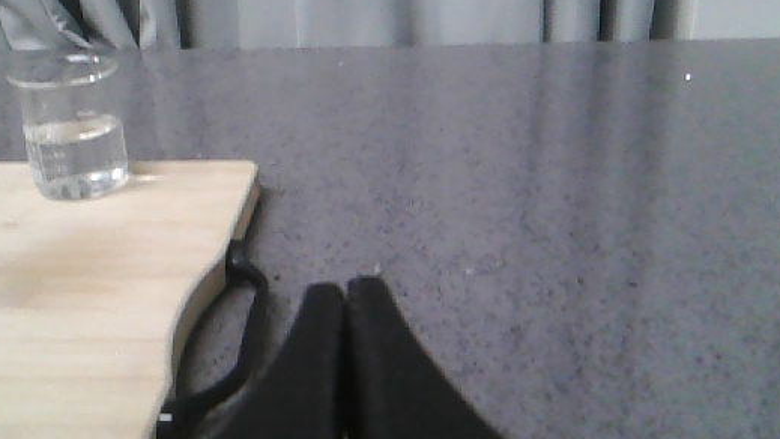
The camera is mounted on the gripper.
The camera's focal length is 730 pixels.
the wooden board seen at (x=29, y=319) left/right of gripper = Left
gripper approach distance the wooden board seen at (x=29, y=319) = 12.6 cm
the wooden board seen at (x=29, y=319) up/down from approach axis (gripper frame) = 8.3 cm down
